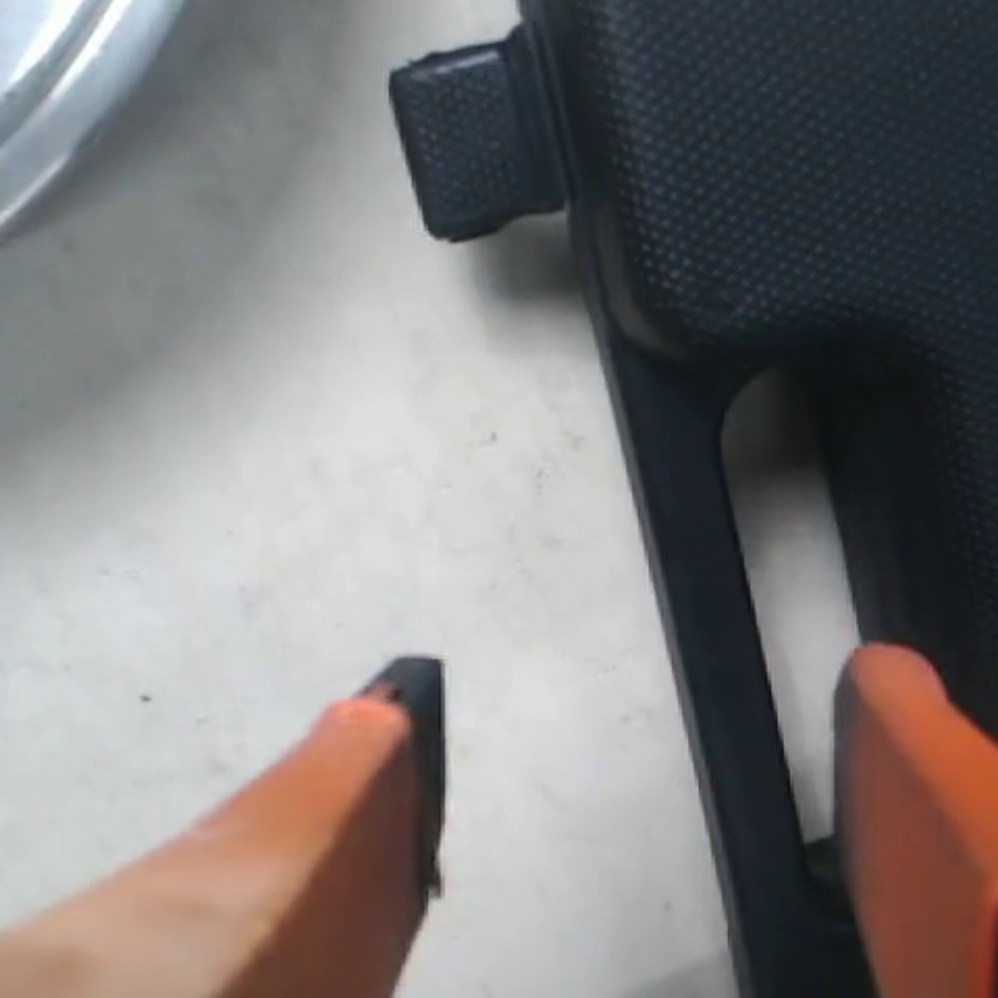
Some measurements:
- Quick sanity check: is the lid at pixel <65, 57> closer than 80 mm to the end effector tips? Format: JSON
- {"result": false}
